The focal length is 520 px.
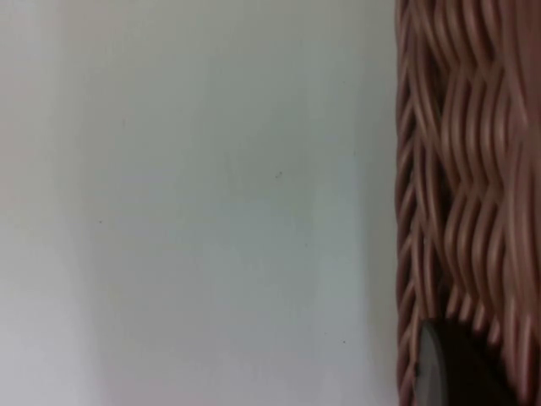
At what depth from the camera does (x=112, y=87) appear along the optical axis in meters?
0.212

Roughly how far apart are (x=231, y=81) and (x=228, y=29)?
0.073ft

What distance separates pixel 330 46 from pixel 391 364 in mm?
167

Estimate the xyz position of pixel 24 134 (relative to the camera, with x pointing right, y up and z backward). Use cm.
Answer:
(-9.6, 3.0, -20.2)

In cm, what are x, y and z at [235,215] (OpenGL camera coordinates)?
(-1.8, -0.1, -23.7)

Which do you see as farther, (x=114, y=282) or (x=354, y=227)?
(x=354, y=227)

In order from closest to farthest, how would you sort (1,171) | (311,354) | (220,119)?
(1,171) < (220,119) < (311,354)

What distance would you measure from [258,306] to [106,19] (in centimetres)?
14.0

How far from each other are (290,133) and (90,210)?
95 mm

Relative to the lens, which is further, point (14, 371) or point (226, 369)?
point (226, 369)

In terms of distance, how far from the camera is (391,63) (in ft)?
0.847

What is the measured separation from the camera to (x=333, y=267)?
0.259 m

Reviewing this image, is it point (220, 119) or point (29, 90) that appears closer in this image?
point (29, 90)

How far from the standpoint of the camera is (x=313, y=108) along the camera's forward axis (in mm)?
246

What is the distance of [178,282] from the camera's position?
23.1 centimetres

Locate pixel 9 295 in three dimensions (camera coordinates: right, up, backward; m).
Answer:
(-0.104, -0.033, -0.206)

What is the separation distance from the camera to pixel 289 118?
0.242 m

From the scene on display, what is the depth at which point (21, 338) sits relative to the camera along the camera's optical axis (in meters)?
0.209

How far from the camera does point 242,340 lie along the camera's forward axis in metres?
0.245

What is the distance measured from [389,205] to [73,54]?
162 millimetres

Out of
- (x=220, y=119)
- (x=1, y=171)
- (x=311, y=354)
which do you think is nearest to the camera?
(x=1, y=171)

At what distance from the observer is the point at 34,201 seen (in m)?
0.206
